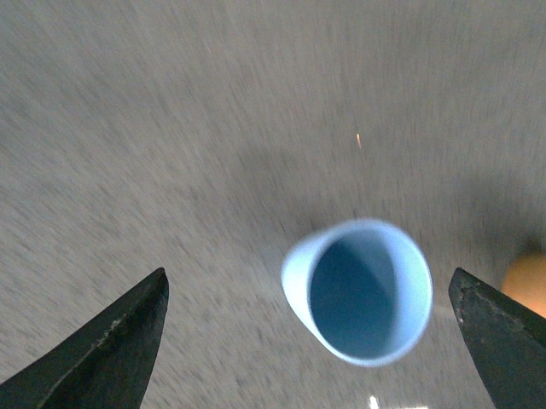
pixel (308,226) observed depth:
0.305m
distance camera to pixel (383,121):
0.343m
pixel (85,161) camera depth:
0.279m
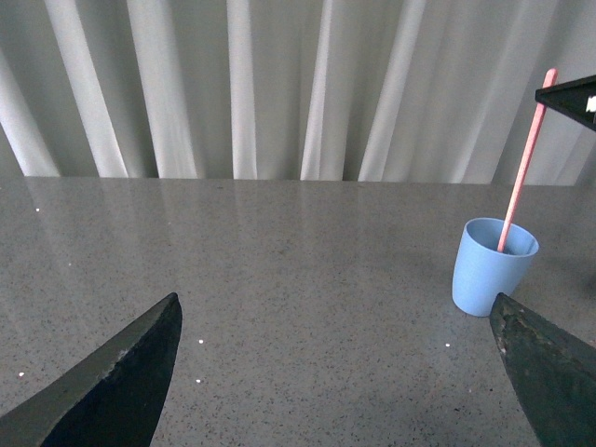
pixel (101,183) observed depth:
0.720m
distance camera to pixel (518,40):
0.594m
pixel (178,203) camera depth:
0.663m
